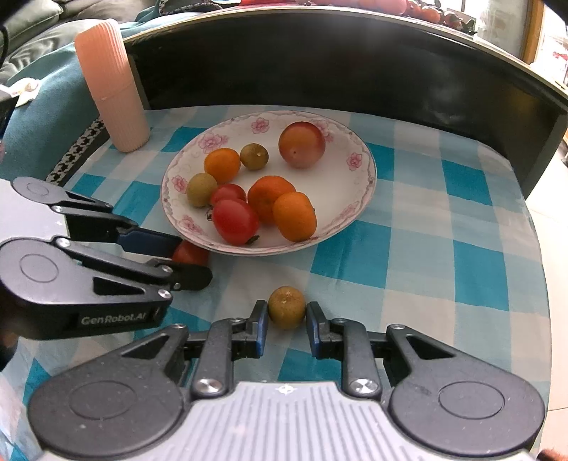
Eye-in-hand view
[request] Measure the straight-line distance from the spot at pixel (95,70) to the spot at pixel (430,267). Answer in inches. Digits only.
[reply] 15.4
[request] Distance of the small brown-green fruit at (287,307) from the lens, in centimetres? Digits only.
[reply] 13.8
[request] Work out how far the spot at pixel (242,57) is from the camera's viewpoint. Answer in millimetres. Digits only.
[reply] 261
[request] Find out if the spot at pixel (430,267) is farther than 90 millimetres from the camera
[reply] Yes.
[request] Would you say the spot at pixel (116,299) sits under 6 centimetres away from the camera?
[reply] No.
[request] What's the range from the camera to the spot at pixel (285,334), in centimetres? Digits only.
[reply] 16.4
